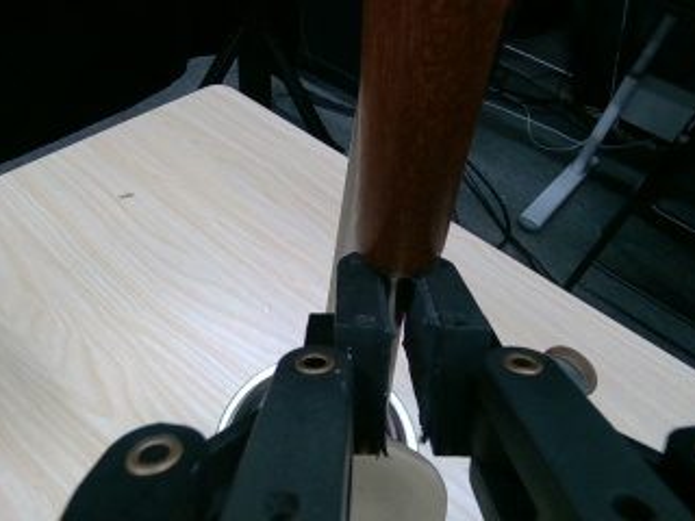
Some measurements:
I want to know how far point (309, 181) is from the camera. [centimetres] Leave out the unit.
52.6
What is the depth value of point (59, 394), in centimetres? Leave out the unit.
34.9
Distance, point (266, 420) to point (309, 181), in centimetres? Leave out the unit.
47.9
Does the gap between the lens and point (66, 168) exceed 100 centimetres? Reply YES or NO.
NO
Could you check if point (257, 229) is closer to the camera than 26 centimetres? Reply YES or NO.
NO
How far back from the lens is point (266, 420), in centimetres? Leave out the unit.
6.1
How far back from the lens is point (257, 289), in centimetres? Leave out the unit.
42.6
